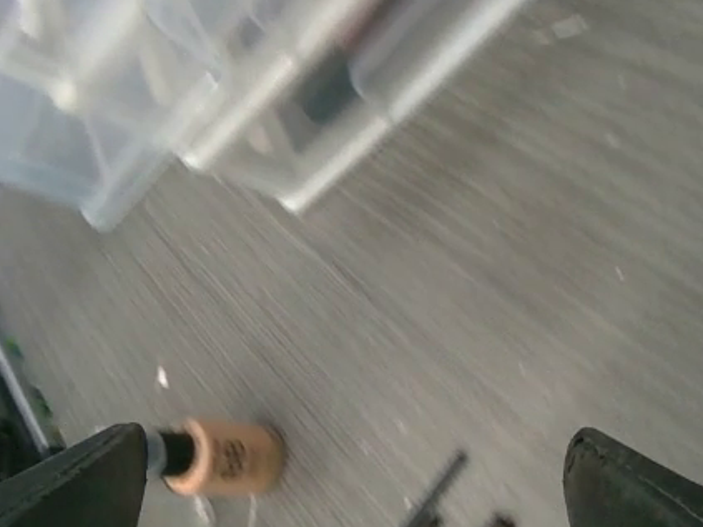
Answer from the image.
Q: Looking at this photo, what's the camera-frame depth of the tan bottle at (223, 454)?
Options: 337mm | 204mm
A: 337mm
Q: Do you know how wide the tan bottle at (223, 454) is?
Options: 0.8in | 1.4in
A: 1.4in
